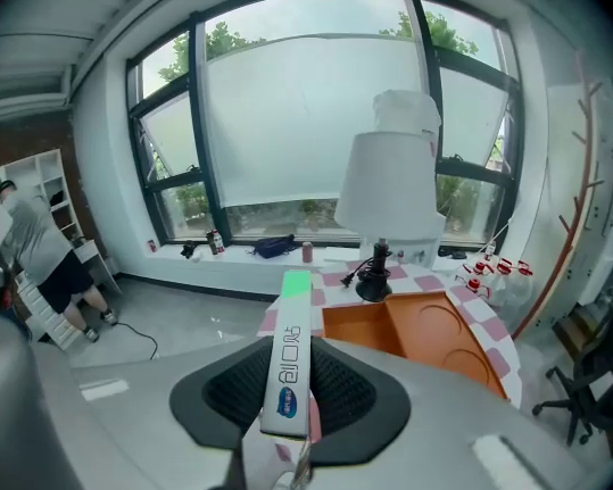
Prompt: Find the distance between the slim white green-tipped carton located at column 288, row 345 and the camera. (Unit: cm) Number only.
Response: 9.3

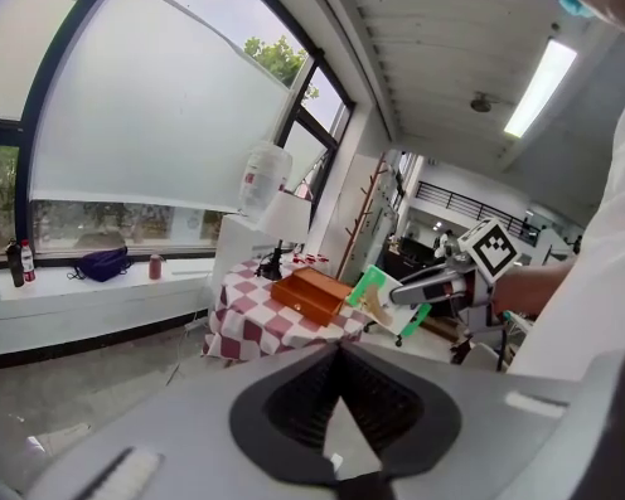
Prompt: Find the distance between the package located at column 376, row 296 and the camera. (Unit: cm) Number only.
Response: 28.0

